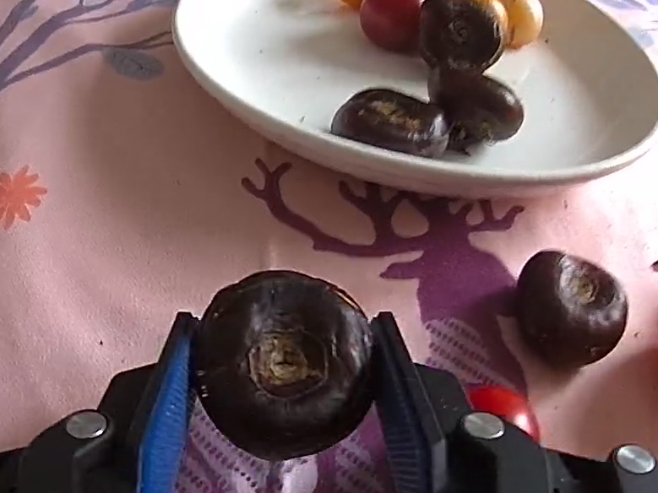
measured distance the large dark chestnut near (282, 344) to the dark red round fruit near (390, 12)	8 in
sensor-to-dark red round fruit near (390, 12) distance	10 in
the large dark chestnut near (282, 344) distance to camera	4 in
